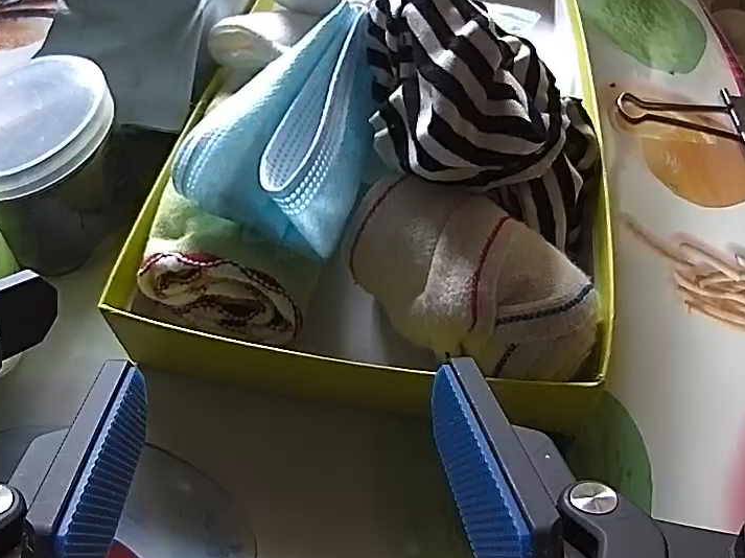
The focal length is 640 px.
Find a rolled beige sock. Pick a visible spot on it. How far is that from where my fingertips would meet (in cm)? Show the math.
Where the fingertips would meet: pixel (291, 384), depth ~ 12.9 cm
Rolled beige sock: pixel (475, 282), depth ~ 16.3 cm
Ahead = object depth - fingertip depth = 16.3 - 12.9 = 3.4 cm
Right of the fingertips ~ 4.9 cm
Down from the fingertips ~ -1.7 cm
Total distance = sqrt(ahead**2 + right**2 + down**2) = sqrt(3.4**2 + 4.9**2 + (-1.7)**2) = 6.2 cm
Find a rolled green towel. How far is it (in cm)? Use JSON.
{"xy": [225, 272], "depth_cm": 18.8}
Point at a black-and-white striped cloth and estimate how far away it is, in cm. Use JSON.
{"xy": [465, 94], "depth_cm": 16.6}
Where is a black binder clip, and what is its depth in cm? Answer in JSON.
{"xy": [716, 120], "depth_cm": 26.2}
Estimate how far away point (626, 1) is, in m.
0.34
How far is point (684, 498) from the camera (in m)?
0.15
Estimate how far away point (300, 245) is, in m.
0.19
